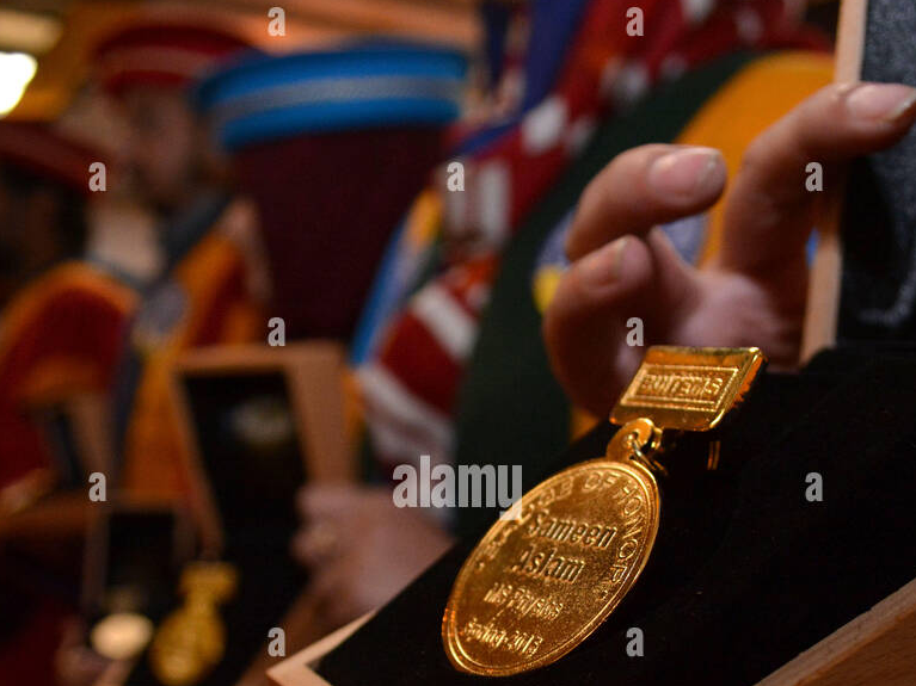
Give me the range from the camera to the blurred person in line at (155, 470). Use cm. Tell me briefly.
Measured from the camera, the blurred person in line at (155, 470) is 220.3cm away.
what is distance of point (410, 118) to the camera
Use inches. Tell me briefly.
From the lens, point (410, 118) is about 74.2in away.
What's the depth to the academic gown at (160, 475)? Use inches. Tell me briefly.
The range from the camera to the academic gown at (160, 475) is 86.7in.
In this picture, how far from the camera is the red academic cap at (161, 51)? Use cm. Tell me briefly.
Relative to the camera, the red academic cap at (161, 51) sits at a depth of 235.4cm.
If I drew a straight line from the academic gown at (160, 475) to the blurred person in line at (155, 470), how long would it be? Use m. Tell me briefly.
The academic gown at (160, 475) and the blurred person in line at (155, 470) are 0.009m apart.
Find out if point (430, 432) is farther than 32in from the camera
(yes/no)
Yes
